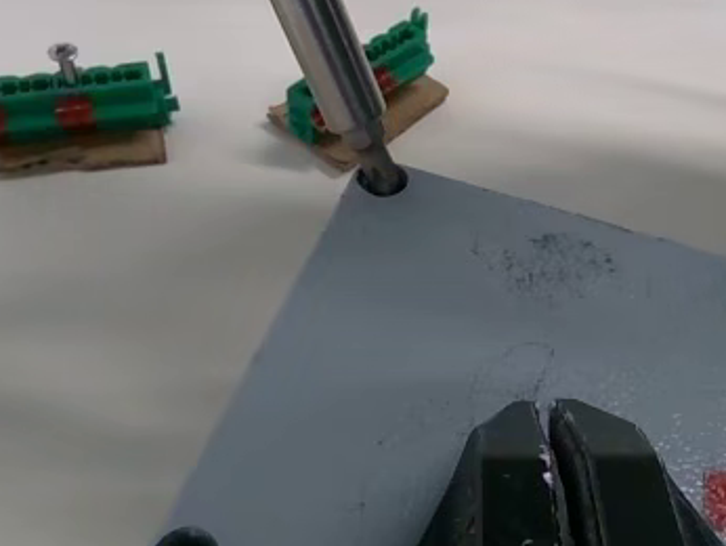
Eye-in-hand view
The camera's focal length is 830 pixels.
Depth of the grey lid at pixel 508,311 from the viewer?
0.115 m

Depth of the spot at 489,309 from the viewer?
0.114 m

Depth of the spot at 299,400 from the viewer?
0.105 m

Depth of the spot at 294,410 from the viewer?
0.103 m

Depth of the spot at 368,500 from the viewer?
0.093 m

Depth of the spot at 454,452 from the viewer?
0.097 m

What's the depth to the spot at 15,95?
0.198 m

